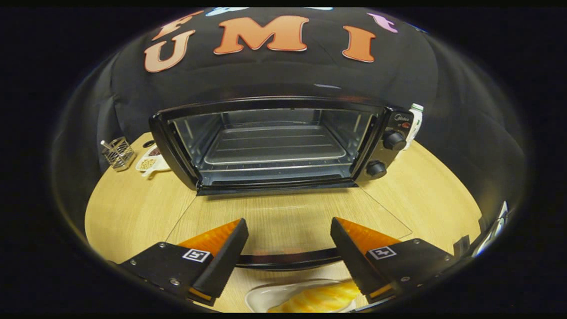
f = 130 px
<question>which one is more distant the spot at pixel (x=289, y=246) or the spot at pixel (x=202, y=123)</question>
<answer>the spot at pixel (x=202, y=123)</answer>
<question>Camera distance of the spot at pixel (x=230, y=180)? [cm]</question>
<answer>21.6 centimeters</answer>
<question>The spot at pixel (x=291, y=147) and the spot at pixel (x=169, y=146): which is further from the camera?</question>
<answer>the spot at pixel (x=291, y=147)</answer>
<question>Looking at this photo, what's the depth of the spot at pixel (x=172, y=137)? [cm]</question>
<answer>12.6 centimeters</answer>
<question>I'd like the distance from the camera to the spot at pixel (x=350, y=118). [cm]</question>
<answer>20.8 centimeters</answer>
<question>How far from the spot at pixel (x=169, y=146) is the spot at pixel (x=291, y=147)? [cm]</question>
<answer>22.1 centimeters</answer>
